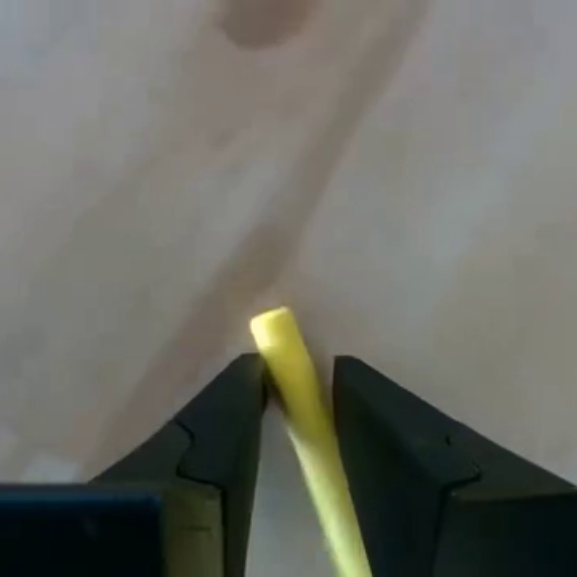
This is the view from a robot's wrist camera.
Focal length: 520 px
[INFO] pre-approach gripper alignment for the yellow pencil near column 284, row 345: left by 5 mm / up by 12 mm
